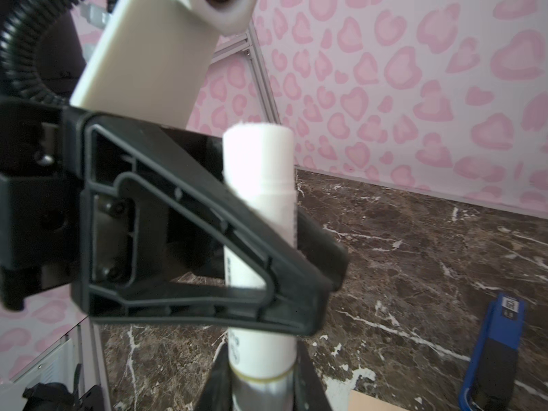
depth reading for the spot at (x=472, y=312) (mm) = 346
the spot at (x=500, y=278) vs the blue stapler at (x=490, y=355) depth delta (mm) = 107
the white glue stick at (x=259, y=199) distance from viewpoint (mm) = 68
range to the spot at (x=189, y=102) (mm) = 114
